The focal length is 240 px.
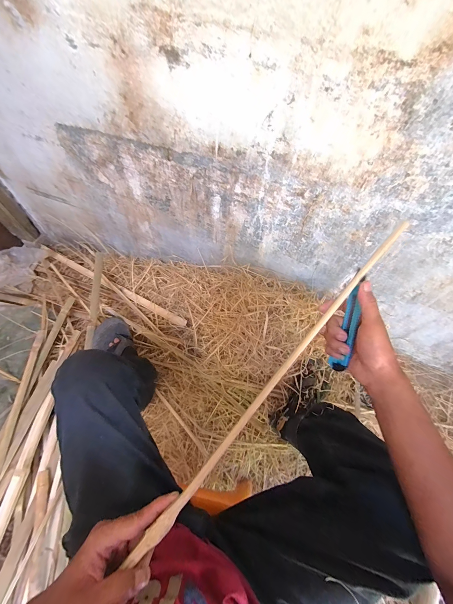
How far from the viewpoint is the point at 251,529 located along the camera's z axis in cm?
40.3

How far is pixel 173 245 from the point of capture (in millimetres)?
850

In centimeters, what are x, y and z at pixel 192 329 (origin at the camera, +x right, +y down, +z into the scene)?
(-11.5, 9.3, 81.6)

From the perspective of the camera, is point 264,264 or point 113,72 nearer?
point 113,72

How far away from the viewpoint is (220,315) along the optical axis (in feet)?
2.687

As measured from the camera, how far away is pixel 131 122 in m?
0.530

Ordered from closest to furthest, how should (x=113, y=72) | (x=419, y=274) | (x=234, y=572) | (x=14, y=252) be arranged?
(x=234, y=572), (x=113, y=72), (x=419, y=274), (x=14, y=252)

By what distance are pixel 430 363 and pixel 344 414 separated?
536mm

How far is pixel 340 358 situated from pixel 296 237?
37.8 cm

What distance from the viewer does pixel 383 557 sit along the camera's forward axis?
31.3 centimetres

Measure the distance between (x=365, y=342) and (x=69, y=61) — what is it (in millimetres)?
716

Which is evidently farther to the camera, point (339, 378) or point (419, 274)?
point (339, 378)

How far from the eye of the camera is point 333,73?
359mm

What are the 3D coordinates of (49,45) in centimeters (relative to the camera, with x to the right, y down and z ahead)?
(-33.0, -47.8, 45.3)

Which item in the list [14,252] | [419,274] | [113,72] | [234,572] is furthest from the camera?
[14,252]

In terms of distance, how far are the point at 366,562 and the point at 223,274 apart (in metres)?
0.707

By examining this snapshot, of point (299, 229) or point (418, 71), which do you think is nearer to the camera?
point (418, 71)

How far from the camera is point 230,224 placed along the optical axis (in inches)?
26.89

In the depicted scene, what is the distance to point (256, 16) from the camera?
337 mm

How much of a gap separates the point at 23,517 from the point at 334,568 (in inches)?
29.20

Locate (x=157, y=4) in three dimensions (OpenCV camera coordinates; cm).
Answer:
(-10.2, -43.8, 35.9)

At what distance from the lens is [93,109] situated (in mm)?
530

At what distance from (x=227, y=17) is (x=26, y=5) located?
363 mm
